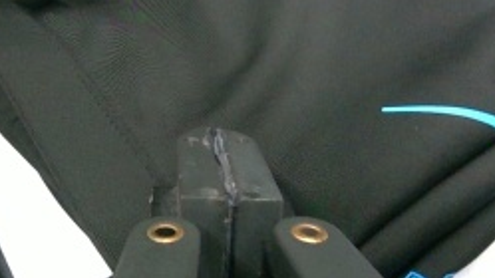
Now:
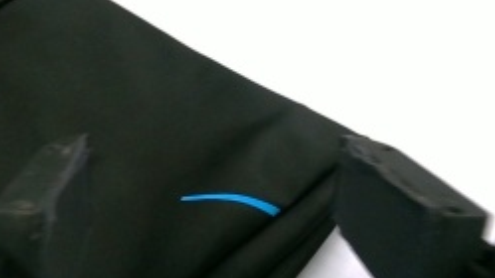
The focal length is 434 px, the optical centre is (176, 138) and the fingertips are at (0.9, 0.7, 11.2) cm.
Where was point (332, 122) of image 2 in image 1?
out of view
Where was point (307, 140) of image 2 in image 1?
out of view
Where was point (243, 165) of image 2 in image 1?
[464, 72]
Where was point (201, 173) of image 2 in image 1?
[407, 81]
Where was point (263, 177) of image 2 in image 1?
[492, 87]
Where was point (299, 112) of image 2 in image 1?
out of view
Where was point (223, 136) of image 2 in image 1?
[432, 35]
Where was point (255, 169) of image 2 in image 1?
[480, 77]
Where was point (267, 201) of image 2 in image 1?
out of view
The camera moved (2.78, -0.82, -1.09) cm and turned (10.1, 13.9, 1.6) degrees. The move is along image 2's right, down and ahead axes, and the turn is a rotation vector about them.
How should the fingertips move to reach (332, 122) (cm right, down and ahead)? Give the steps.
Same point in image 1: out of view, so can't triangulate
Estimated depth ≈ 18.0 cm
Right of the camera = (x - centre x) × depth / focal length = (332 - 176) × 18.0 / 434 = 6.5 cm
Down from the camera = (y - centre y) × depth / focal length = (122 - 138) × 18.0 / 434 = -0.7 cm
From the fingertips = (right, down, depth) - fingertips = (6.5, -0.7, 18.0) - (0.9, 0.7, 11.2) = (5.6, -1.4, 6.8) cm
Between the fingers? no
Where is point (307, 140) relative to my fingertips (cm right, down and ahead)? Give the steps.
Same point in image 1: out of view, so can't triangulate
Estimated depth ≈ 17.2 cm
Right of the camera = (x - centre x) × depth / focal length = (307 - 176) × 17.2 / 434 = 5.2 cm
Down from the camera = (y - centre y) × depth / focal length = (140 - 138) × 17.2 / 434 = 0.1 cm
From the fingertips = (right, down, depth) - fingertips = (5.2, 0.1, 17.2) - (0.9, 0.7, 11.2) = (4.3, -0.6, 6.0) cm
Between the fingers? no
